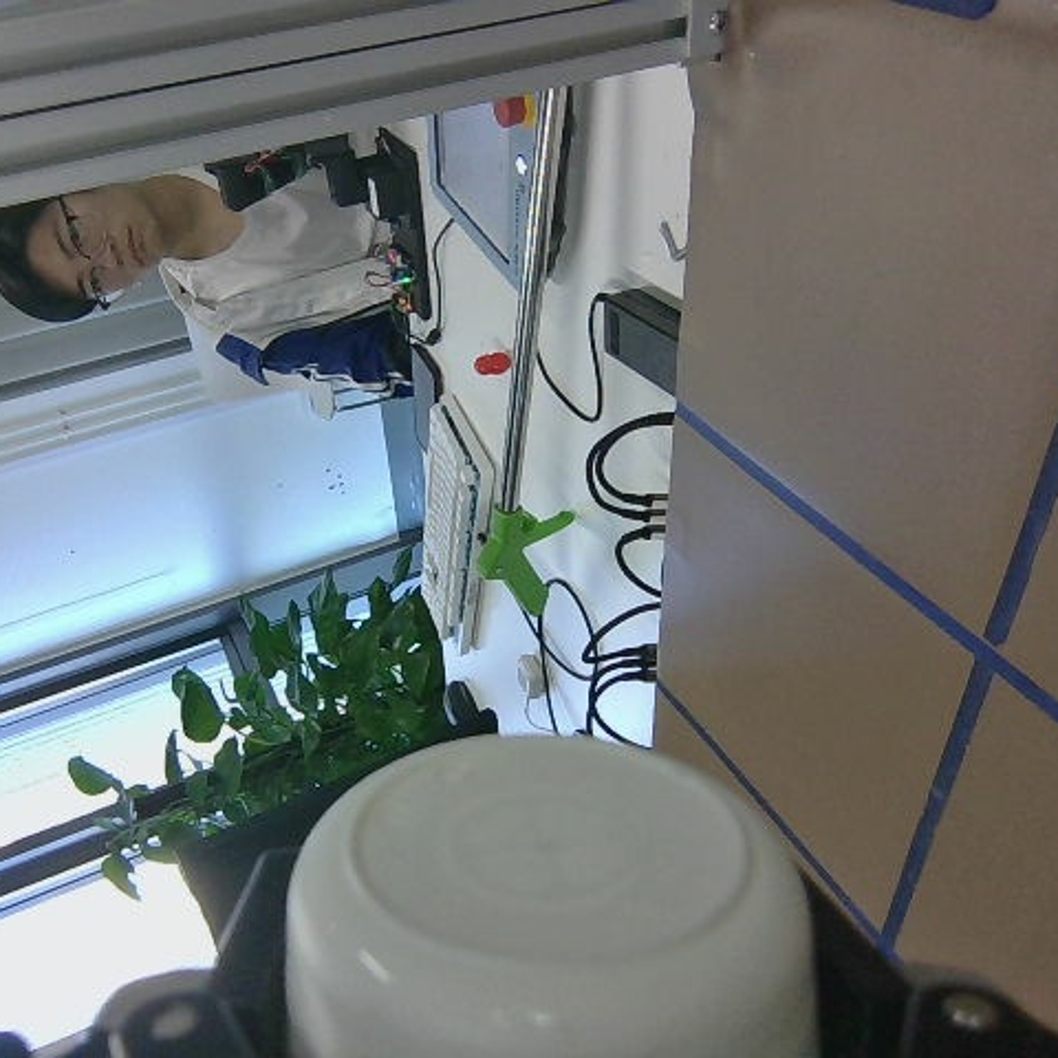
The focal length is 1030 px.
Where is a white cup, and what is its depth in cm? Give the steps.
Position in the image: (560, 898)
Edges: (289, 897), (803, 897)
Span in pixels = 803 − 289 = 514 px
Actual span ≈ 6.0 cm
Distance from the camera = focal length × actual span ÷ span in pixels = 1030 × 6.0 ÷ 514 = 12.0 cm
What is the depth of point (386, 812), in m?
0.13
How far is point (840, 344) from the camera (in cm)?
47.2
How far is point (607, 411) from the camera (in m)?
0.86
